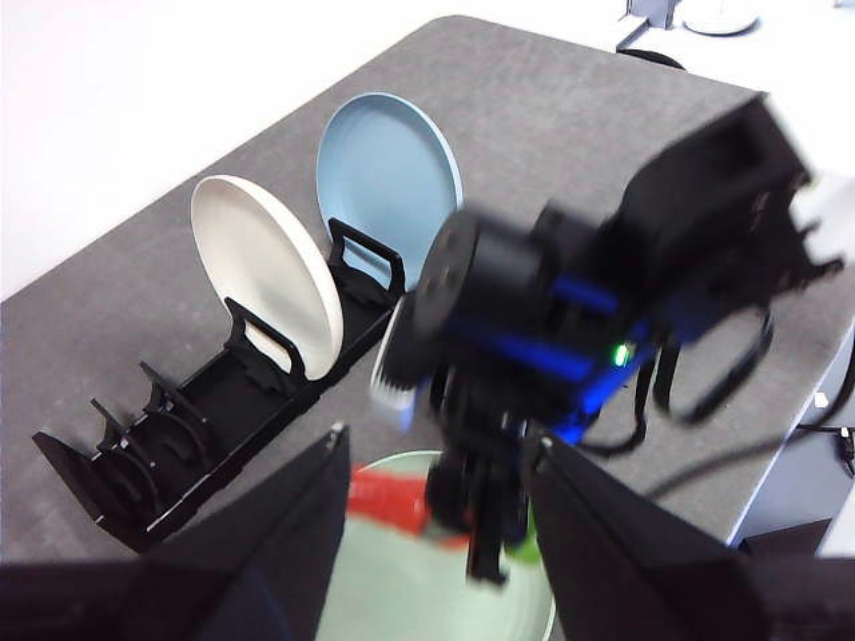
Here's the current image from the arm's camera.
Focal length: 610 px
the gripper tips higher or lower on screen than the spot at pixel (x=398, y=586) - higher
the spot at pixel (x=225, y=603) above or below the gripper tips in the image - below
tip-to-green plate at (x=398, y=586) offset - left: 3.0 centimetres; down: 28.2 centimetres; forward: 25.0 centimetres
